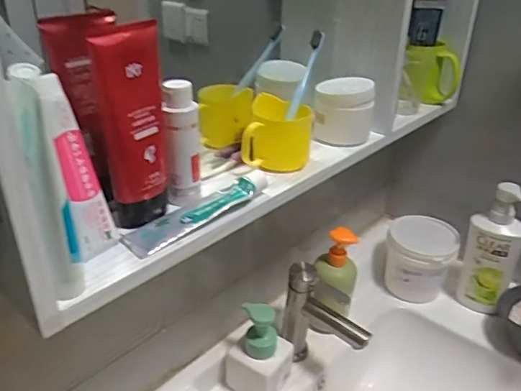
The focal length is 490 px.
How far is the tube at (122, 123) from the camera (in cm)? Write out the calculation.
Edge pixels: (119, 24), (152, 221)
Actual size ≈ 18.2 cm
Size in the image = √((152 − 119)² + (221 − 24)²) = 200 px
Distance from the camera = focal length × actual size / size in the image = 490 × 18.2 / 200 = 44.6 cm
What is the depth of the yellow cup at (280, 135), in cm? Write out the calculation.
Edge pixels: (272, 94), (272, 171)
Actual size ≈ 9.6 cm
Size in the image = 171 − 94 = 77 px
Distance from the camera = focal length × actual size / size in the image = 490 × 9.6 / 77 = 61.1 cm
